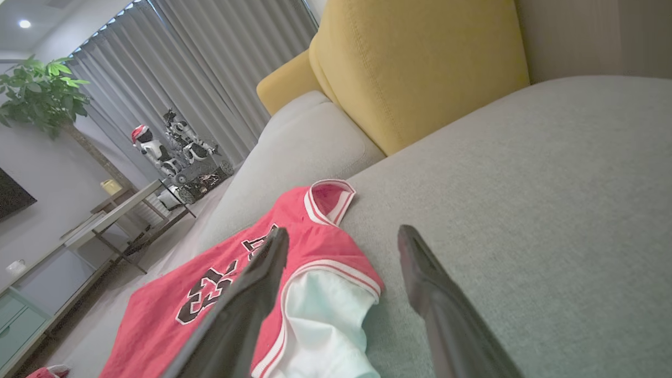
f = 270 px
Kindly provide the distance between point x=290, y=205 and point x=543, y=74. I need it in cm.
53.8

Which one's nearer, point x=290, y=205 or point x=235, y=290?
point x=235, y=290

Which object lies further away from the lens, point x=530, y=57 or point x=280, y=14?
point x=280, y=14

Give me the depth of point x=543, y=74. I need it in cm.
52.3

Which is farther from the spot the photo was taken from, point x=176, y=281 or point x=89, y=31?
point x=89, y=31

